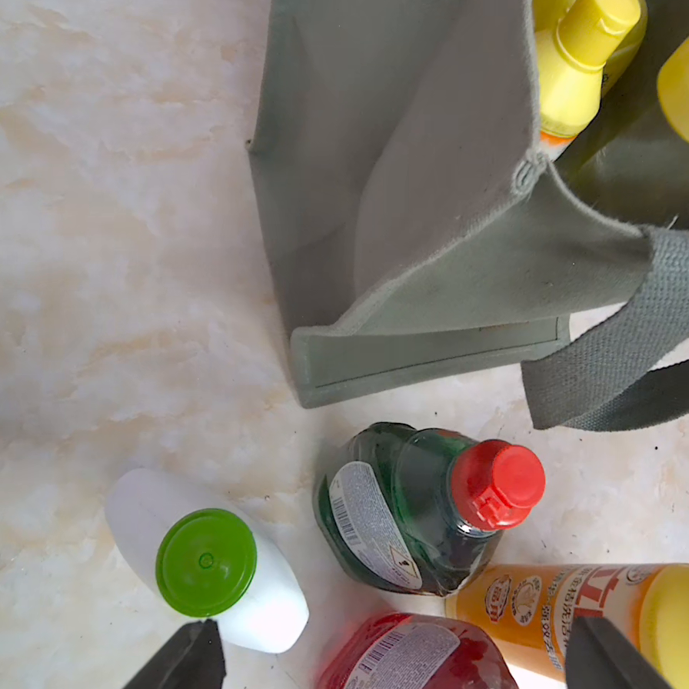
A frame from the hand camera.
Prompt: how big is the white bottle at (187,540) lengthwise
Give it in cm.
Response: 8.7

